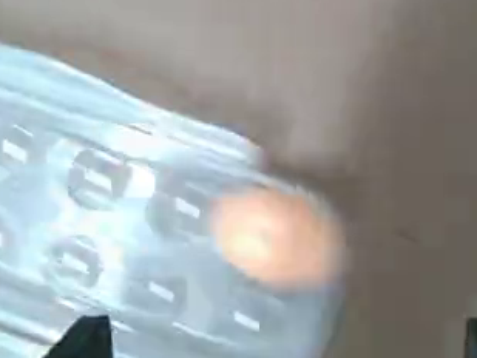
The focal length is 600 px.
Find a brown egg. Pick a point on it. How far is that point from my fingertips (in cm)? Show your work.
Where the fingertips would meet: at (292, 326), depth ≈ 15.6 cm
Brown egg: at (270, 232), depth ≈ 25.6 cm
Ahead = object depth - fingertip depth = 25.6 - 15.6 = 10.0 cm
Right of the fingertips ≈ -1.4 cm
Down from the fingertips ≈ -0.8 cm
Distance = √(ahead² + right² + down²) = √(10.0² + (-1.4)² + (-0.8)²) = 10.1 cm
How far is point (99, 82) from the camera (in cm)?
25.9
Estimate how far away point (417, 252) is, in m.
0.297
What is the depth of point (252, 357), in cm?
30.0
